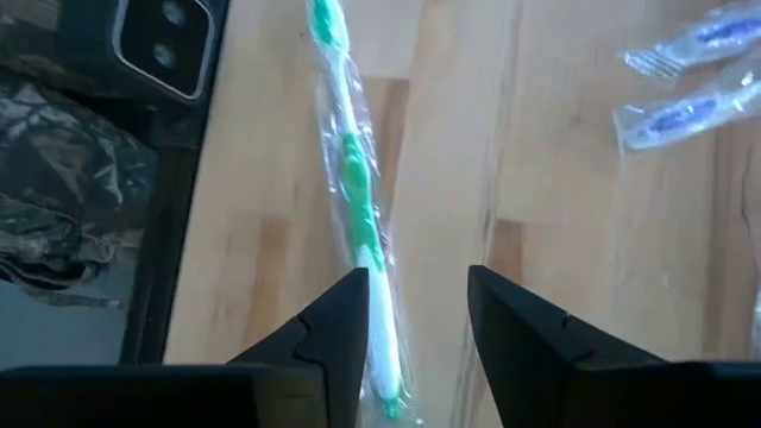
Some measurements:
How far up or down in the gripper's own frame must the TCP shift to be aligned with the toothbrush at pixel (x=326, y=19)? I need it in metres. Up 0.076 metres
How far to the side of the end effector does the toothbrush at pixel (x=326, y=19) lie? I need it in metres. Left 0.037 metres
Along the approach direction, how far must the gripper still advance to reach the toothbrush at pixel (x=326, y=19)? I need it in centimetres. 8.3 centimetres
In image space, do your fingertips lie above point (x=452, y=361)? Yes
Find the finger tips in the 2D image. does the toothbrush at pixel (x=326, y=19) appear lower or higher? Higher
